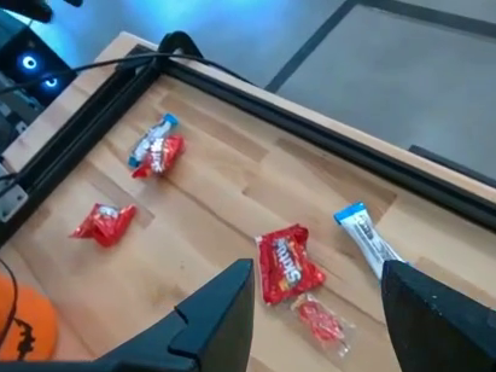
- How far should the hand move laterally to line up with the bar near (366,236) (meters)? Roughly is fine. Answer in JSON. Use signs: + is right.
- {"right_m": 0.06}
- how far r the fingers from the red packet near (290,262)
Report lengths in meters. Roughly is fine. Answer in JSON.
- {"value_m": 0.29}
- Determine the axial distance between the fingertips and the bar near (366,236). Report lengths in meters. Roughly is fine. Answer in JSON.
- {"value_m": 0.25}
